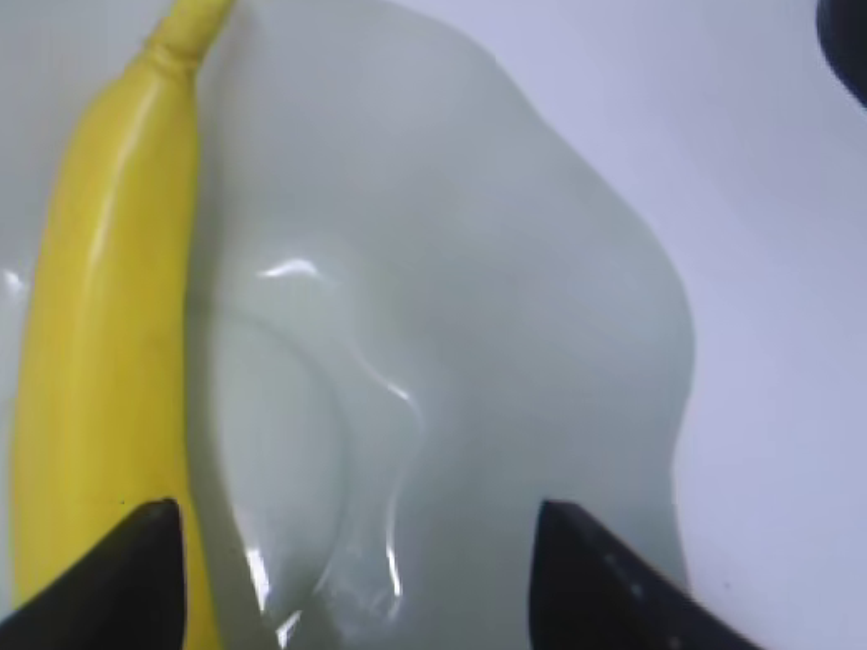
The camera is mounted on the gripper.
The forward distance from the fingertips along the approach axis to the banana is 38 millimetres.
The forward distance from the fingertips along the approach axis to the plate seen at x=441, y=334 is 69 millimetres.
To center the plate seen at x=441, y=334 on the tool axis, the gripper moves 21 millimetres right and 9 millimetres up.
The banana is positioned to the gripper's left.
